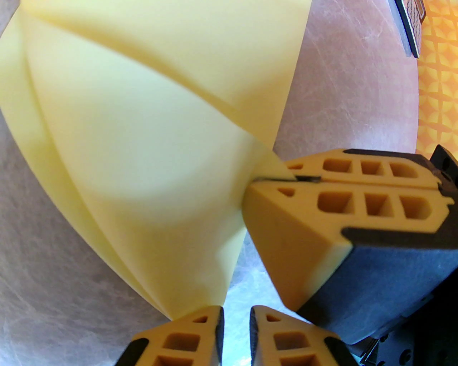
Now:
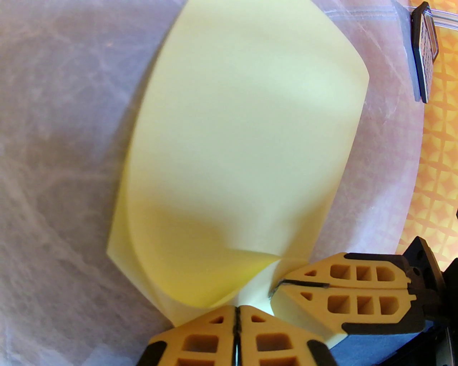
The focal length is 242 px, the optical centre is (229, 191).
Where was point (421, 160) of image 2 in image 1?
[420, 122]
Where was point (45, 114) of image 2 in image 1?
out of view
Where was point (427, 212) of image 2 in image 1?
hidden
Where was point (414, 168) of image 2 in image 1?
[413, 122]
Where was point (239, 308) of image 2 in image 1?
on the gripper
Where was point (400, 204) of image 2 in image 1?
hidden
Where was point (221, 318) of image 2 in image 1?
on the gripper
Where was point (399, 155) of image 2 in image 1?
[393, 89]
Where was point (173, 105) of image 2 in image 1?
out of view
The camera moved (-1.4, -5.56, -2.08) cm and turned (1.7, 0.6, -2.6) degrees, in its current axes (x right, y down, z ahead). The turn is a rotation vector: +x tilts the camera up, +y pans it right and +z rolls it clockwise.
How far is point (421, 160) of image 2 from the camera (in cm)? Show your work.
In image 1: (420, 122)
Lens distortion: too large to triangulate
Estimated depth ≈ 43.7 cm
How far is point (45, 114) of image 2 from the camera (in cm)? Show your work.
In image 1: out of view, so can't triangulate
Estimated depth ≈ 3.6 cm
